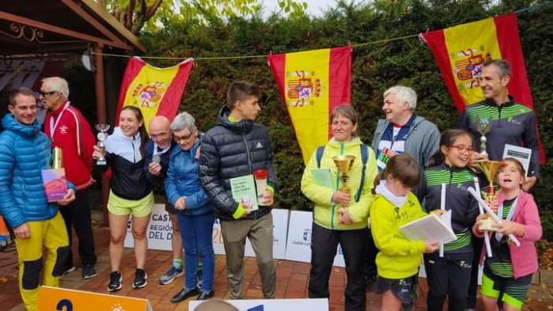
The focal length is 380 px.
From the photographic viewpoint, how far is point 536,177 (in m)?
3.22

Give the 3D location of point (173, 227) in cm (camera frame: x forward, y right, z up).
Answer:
(410, -110, -77)

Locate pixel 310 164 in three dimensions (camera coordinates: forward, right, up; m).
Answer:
(3.13, 0.27, -0.07)

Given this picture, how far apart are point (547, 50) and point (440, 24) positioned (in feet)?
3.94

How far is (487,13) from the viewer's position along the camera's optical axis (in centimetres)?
456

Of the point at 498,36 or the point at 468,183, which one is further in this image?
the point at 498,36

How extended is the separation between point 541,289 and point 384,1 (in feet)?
12.5

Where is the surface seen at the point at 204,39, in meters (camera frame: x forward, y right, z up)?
(5.55, -1.05, 1.68)

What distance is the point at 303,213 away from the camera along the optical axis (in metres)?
4.73

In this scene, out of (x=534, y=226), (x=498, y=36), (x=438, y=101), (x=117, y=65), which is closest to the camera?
(x=534, y=226)

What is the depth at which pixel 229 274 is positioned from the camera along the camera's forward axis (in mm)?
3266

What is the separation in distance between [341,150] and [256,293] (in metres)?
1.82

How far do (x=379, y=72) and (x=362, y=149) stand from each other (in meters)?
2.29

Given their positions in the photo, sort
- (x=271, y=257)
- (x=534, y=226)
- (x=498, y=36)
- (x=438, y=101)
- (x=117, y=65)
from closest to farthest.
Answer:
(x=534, y=226) < (x=271, y=257) < (x=498, y=36) < (x=438, y=101) < (x=117, y=65)

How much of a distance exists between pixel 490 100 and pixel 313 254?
2000 millimetres

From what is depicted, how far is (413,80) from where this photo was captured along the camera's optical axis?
15.6 feet

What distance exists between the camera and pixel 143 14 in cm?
698

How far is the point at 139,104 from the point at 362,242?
141 inches

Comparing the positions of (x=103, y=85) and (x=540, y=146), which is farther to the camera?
(x=103, y=85)

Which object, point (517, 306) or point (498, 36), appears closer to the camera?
point (517, 306)

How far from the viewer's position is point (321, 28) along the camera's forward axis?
5164mm

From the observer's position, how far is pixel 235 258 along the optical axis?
3.19m

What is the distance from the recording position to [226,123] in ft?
10.0
